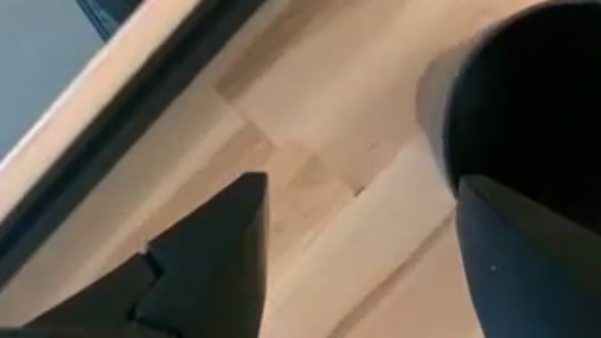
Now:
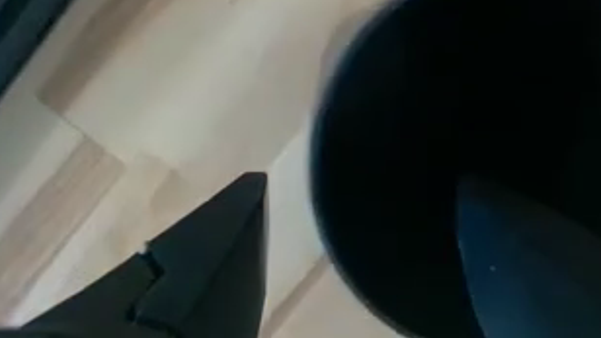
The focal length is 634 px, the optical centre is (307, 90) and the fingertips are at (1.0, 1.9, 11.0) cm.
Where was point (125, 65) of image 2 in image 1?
[287, 68]
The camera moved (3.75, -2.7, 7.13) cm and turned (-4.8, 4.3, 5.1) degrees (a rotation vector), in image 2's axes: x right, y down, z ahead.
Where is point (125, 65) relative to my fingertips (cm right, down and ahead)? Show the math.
Same point in image 1: (287, 68)
Lens distortion: small
Without the rotation = (287, 68) rotated by (4.8, -4.3, -5.1) degrees = (235, 18)
Parallax in x = 235 - 125 = 110 px
Pixels from centre = 235 - 307 = -72 px
Depth = (focal length * move right - pixels from centre * move ahead) / parallax = (634 * 3.75 - (-72) * 7.13) / 110 = (2377.5 - (-513.36)) / 110 = 2890.86 / 110 = 26.3 cm
Right of the camera = (x - centre x) * depth / focal length = (125 - 307) * 26.3 / 634 = -7.5 cm
Down from the camera = (y - centre y) * depth / focal length = (65 - 90) * 26.3 / 634 = -1.0 cm
From the fingertips = (right, down, depth) - fingertips = (-7.5, -1.0, 26.3) - (1.0, 1.9, 11.0) = (-8.5, -2.9, 15.3) cm
If I closed now, would that point be between the fingertips? no
